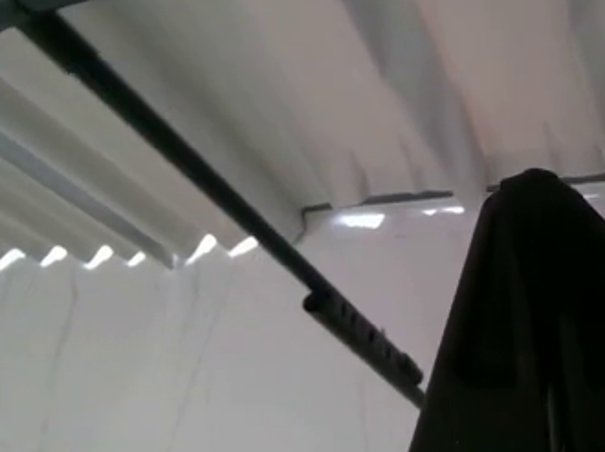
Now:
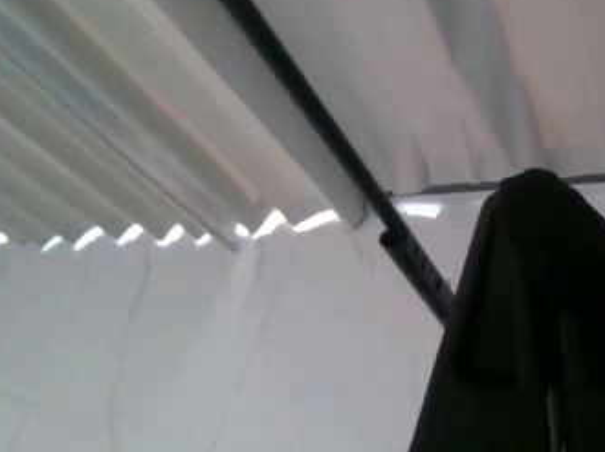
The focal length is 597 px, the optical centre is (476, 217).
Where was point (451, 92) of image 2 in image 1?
[384, 104]
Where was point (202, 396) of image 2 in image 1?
[141, 428]
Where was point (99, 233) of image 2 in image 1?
[19, 255]
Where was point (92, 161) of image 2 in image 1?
[3, 185]
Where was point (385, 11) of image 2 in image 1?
[309, 25]
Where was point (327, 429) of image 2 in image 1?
out of view
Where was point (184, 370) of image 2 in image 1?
[120, 401]
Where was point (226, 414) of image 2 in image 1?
[167, 446]
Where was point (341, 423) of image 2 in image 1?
[288, 450]
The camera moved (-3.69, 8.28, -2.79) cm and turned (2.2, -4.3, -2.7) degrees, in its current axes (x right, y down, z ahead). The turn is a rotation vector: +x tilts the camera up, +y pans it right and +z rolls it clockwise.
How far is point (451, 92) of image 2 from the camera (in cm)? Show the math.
Same point in image 1: (384, 104)
Lens distortion: small
Without the rotation = (384, 104) rotated by (-2.2, 4.3, 2.7) degrees = (435, 125)
Shift in y = 125 - 92 = 33 px
Pixels from centre = 125 - 217 = -92 px
Depth = (focal length * move down - pixels from centre * move ahead) / shift = (597 * 8.28 - (-92) * (-2.79)) / 33 = (4943.16 - 256.68) / 33 = 4686.48 / 33 = 142.0 cm
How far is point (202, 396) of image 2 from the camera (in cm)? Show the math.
Same point in image 1: (141, 428)
Lens distortion: small
Without the rotation = (141, 428) rotated by (-2.2, 4.3, 2.7) degrees = (184, 431)
Shift in y = 431 - 396 = 35 px
Pixels from centre = 431 - 217 = 214 px
Depth = (focal length * move down - pixels from centre * move ahead) / shift = (597 * 8.28 - 214 * (-2.79)) / 35 = (4943.16 - (-597.06)) / 35 = 5540.22 / 35 = 158.3 cm
